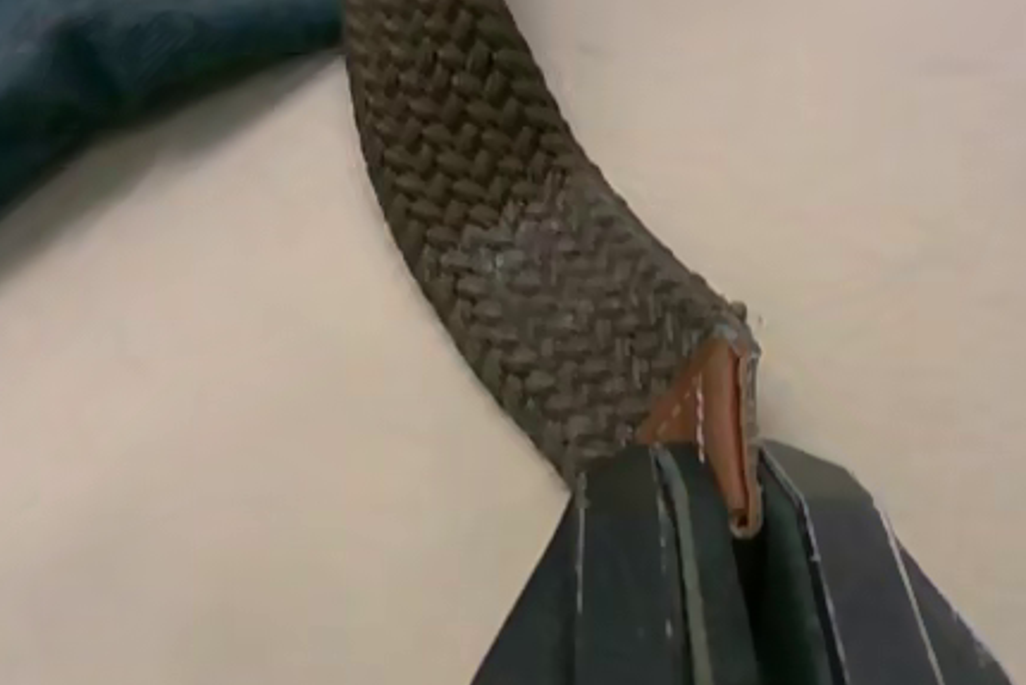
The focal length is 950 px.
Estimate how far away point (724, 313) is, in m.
0.13
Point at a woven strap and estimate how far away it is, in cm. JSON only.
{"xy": [607, 347], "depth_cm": 13.3}
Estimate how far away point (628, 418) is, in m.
0.13
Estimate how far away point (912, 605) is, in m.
0.07
